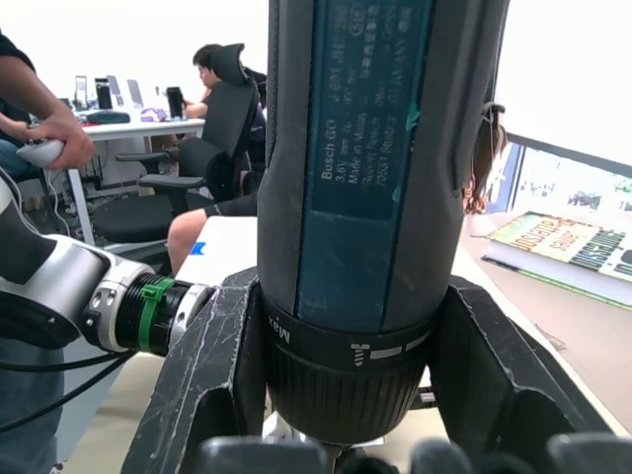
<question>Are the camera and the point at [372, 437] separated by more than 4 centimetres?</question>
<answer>Yes.</answer>
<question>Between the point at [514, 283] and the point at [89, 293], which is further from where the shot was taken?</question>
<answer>The point at [514, 283].</answer>
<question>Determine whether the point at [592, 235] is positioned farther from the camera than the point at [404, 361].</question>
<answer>Yes.</answer>
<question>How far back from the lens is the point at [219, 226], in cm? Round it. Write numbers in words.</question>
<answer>Sixty-six centimetres.</answer>
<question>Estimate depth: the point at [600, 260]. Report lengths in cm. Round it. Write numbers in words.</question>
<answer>Forty-five centimetres.</answer>
